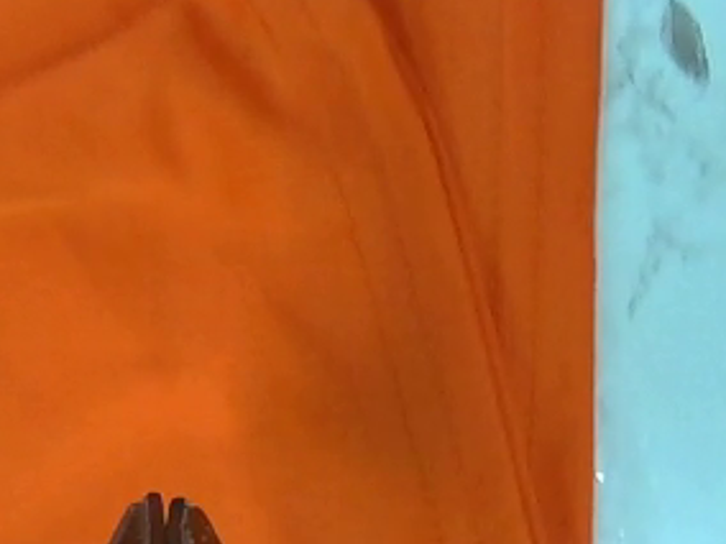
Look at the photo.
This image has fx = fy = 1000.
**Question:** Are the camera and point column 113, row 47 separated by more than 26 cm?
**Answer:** no

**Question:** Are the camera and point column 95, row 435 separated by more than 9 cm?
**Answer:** yes

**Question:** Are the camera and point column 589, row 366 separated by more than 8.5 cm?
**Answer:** yes

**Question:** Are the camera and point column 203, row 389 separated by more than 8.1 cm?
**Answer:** yes

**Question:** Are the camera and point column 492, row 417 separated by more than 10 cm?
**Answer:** yes

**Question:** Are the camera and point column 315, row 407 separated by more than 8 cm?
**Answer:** yes

